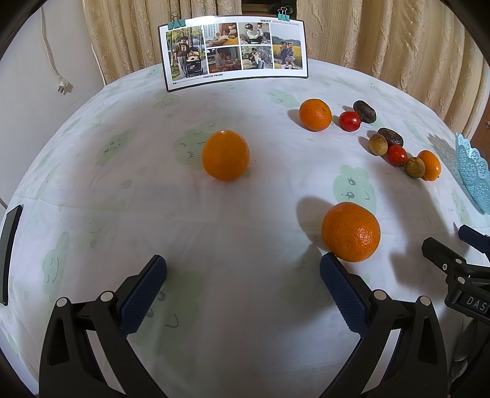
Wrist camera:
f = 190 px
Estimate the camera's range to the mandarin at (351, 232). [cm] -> 9 cm
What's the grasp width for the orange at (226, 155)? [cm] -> 4 cm
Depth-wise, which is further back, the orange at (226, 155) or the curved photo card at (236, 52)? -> the curved photo card
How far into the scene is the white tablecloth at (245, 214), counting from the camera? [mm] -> 134 mm
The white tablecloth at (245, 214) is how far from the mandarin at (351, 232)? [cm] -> 7 cm
